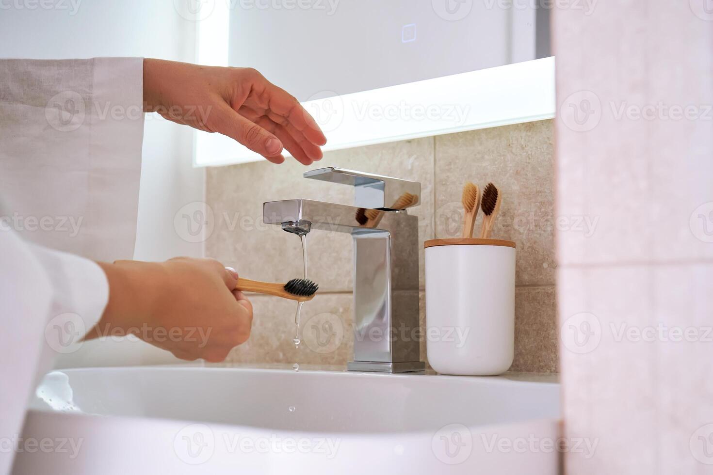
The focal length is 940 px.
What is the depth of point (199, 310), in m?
0.594
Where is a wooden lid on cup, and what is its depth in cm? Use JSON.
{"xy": [468, 242], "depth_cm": 77.3}
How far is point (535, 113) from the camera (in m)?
0.851
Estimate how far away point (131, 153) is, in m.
0.745
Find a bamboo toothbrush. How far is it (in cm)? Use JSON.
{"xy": [281, 289], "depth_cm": 76.7}
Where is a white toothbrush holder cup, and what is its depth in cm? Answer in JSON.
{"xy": [469, 305], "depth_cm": 77.2}
